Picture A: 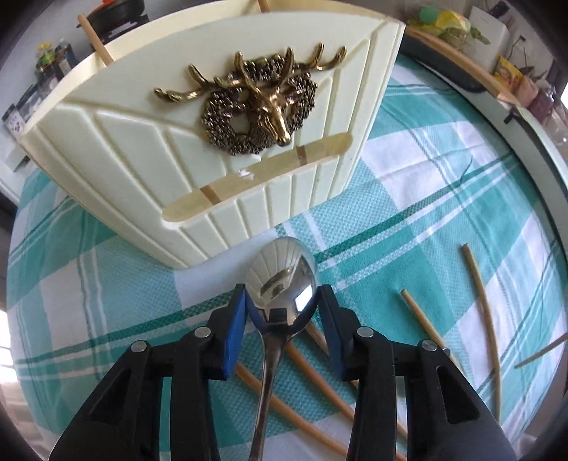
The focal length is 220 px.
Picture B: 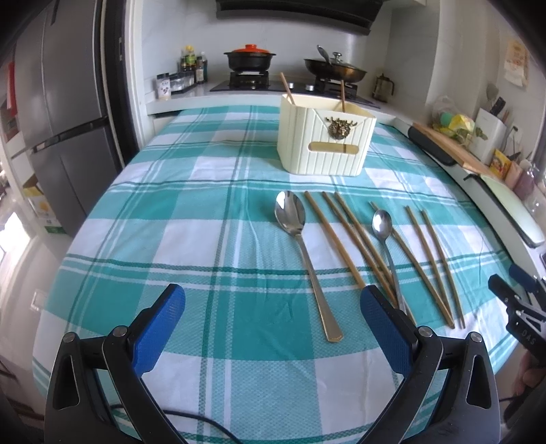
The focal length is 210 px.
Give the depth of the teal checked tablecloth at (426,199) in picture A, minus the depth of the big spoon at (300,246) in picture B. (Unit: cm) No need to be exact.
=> -9 centimetres
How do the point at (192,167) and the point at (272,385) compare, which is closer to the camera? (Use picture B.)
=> the point at (272,385)
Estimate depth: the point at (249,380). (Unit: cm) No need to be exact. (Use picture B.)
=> 14 centimetres
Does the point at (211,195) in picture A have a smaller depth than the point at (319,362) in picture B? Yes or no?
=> yes
